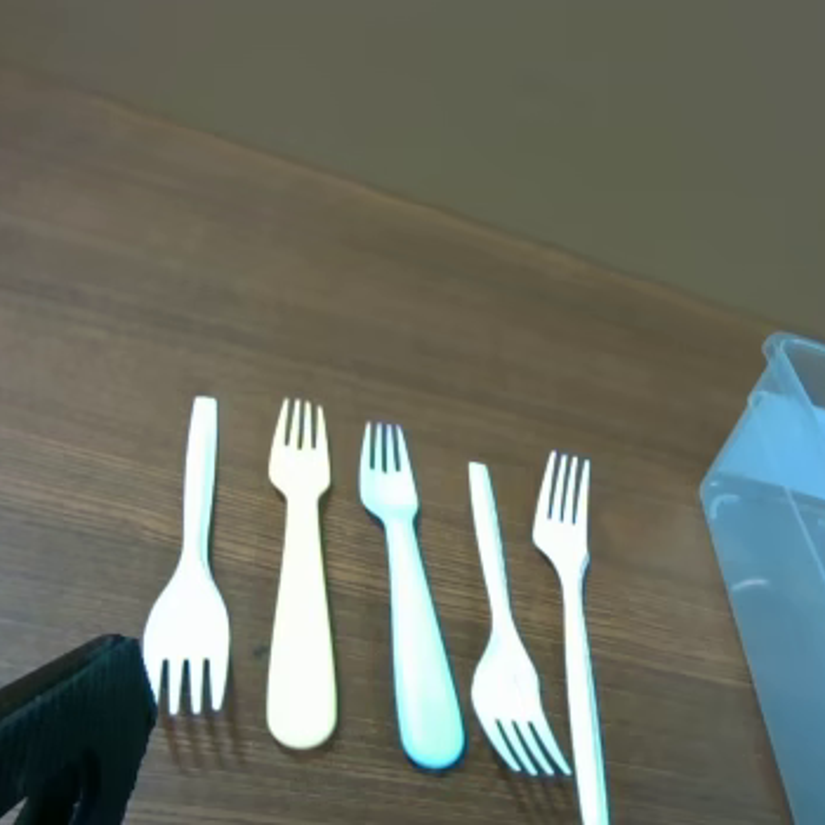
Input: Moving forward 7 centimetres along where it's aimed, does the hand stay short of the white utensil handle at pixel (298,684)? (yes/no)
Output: Yes
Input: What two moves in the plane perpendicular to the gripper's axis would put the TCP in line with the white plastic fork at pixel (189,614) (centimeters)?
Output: 11.1 centimetres to the left and 10.6 centimetres down
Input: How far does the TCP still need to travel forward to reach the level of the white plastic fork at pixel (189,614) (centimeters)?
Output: Approx. 13.0 centimetres
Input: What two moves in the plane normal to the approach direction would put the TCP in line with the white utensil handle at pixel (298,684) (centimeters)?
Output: 7.3 centimetres to the left and 12.4 centimetres down
